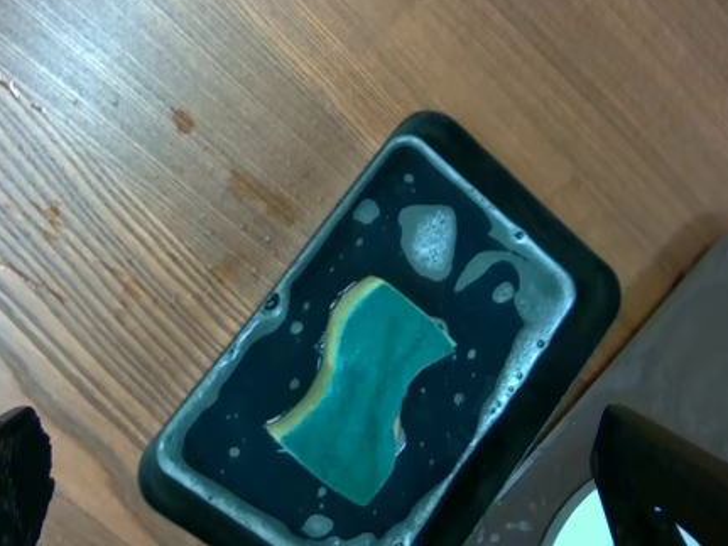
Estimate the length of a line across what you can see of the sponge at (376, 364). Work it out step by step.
Physical size ~ 12.0 cm
Edges: (314, 474), (412, 303)
Size in the image = sqrt((412 - 314)**2 + (474 - 303)**2) = 197 px
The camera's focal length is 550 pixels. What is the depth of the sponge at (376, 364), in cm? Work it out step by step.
Distance from the camera = focal length * physical size / size in the image = 550 * 12.0 / 197 = 33.5 cm
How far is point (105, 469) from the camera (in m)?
0.31
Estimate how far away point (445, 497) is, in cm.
35.2
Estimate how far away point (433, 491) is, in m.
0.35
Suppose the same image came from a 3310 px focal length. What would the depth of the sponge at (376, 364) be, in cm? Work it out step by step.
Distance from the camera = focal length * physical size / size in the image = 3310 * 12.0 / 197 = 201.6 cm
